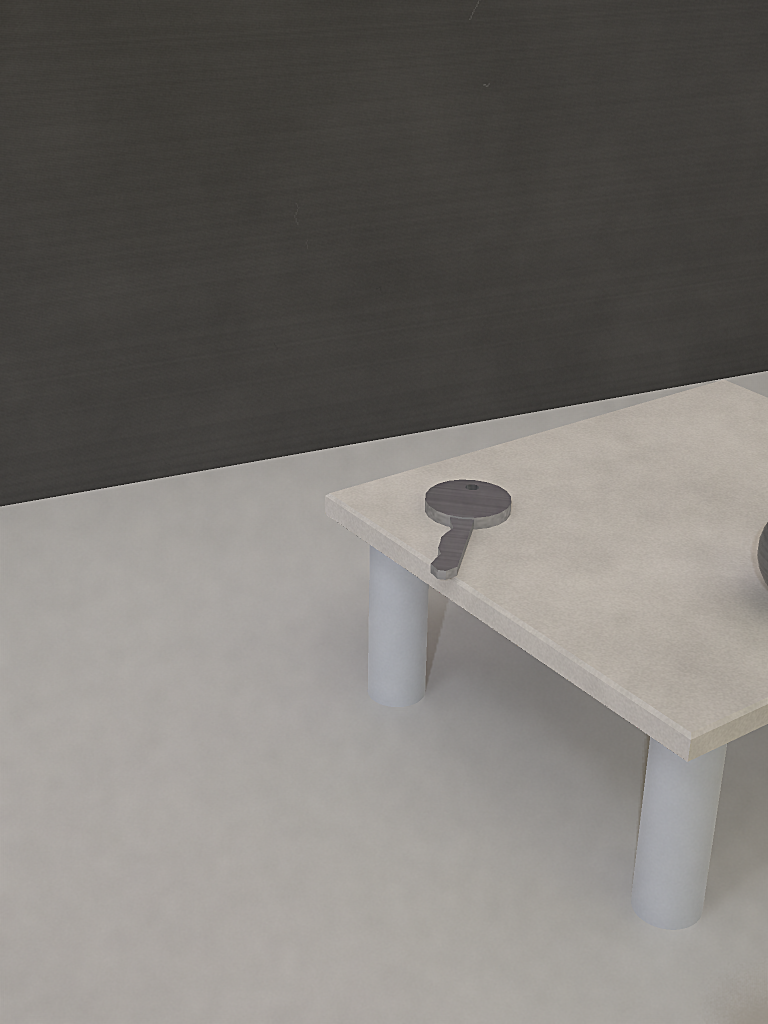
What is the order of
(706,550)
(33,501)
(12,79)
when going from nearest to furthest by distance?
1. (706,550)
2. (12,79)
3. (33,501)

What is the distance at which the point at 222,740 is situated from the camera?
0.44 m

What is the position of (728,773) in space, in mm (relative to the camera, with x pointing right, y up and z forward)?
(101, -76, 429)

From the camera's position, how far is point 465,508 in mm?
419

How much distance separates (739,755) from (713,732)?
11.1 cm

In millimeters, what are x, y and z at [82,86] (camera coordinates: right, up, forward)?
(-107, 152, 522)

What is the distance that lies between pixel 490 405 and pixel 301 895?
12.72 inches

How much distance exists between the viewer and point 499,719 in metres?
0.45

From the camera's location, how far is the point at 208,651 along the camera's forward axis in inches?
19.03

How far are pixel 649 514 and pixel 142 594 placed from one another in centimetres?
18.8

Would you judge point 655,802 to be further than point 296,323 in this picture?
No

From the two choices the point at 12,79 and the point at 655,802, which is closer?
the point at 655,802

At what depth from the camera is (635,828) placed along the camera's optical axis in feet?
1.33

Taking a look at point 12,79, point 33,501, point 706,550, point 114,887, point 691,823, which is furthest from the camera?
point 33,501

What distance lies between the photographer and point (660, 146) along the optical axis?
0.64m

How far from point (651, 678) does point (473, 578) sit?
62 millimetres

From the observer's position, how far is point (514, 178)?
61.5 centimetres

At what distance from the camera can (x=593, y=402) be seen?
2.238ft

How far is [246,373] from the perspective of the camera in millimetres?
598

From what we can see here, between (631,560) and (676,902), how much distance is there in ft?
0.30

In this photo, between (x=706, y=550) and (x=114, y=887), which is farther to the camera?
(x=706, y=550)

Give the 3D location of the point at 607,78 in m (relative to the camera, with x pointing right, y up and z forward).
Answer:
(0.094, 0.182, 0.614)

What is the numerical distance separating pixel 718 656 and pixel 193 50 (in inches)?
12.15
